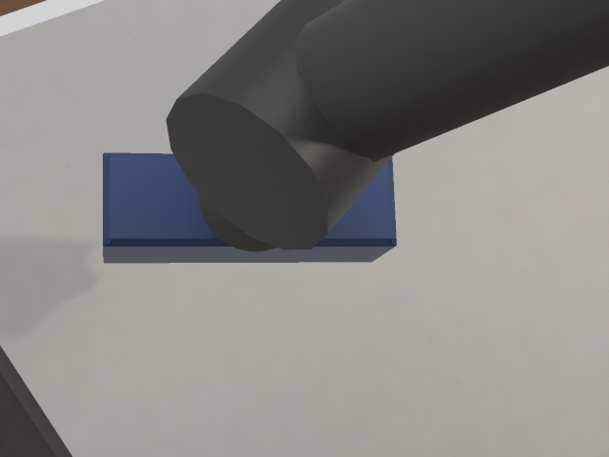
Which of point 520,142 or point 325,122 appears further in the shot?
point 520,142

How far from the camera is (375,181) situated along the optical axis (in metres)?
0.469

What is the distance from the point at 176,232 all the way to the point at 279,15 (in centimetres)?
15.2

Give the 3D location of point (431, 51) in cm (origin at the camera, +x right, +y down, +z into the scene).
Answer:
(3.2, -4.5, 26.6)

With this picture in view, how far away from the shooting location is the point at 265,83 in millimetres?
297

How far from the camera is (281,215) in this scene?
32.0 centimetres

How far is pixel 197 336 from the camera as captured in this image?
718mm

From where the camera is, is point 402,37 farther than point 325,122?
No

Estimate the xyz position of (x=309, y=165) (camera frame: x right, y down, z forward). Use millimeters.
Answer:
(1, -18, 292)

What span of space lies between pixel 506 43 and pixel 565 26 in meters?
0.016

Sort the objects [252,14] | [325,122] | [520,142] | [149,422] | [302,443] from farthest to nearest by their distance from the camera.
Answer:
1. [302,443]
2. [149,422]
3. [520,142]
4. [252,14]
5. [325,122]

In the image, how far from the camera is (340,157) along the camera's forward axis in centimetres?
30.1

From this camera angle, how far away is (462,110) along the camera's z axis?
27.8 cm

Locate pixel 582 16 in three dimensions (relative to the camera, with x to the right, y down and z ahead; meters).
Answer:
(0.064, -0.048, 0.239)

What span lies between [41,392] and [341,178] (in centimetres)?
46.5

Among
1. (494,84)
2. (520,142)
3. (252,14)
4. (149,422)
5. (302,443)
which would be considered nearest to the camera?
(494,84)

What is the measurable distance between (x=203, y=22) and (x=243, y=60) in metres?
0.267

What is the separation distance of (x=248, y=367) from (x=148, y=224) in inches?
12.79

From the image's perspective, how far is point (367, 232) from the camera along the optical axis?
1.522ft

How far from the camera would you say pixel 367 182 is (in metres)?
0.320

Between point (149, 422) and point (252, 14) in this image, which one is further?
point (149, 422)

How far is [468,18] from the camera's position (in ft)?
0.839

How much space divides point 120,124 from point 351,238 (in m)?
0.189
